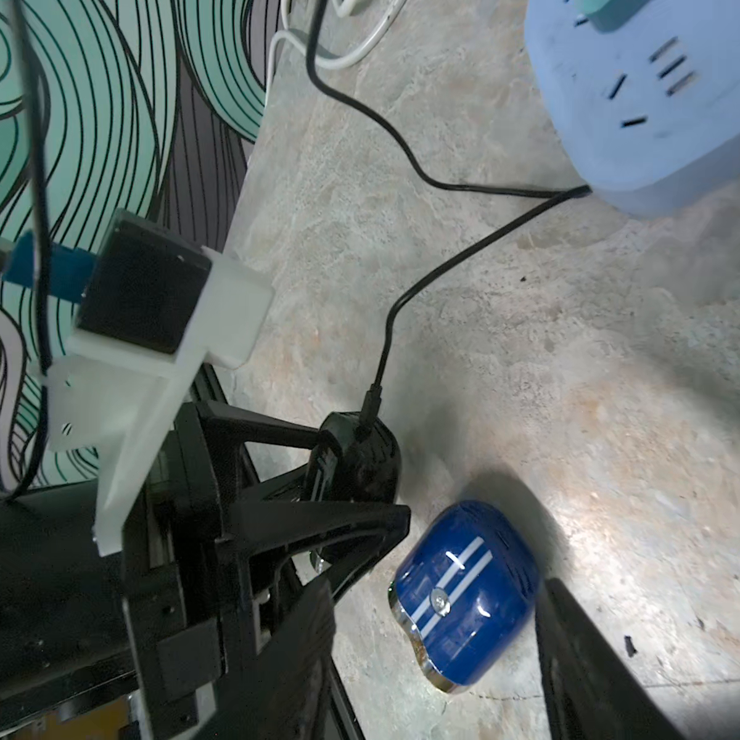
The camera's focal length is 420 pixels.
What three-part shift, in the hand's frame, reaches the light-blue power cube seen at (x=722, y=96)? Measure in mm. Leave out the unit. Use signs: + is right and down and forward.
[78, -98, 68]
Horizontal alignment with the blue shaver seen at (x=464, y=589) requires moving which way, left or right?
right
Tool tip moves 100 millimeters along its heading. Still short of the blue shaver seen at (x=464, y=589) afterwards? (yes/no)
No
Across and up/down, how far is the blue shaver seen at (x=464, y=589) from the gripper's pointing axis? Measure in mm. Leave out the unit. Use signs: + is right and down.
[15, 63]
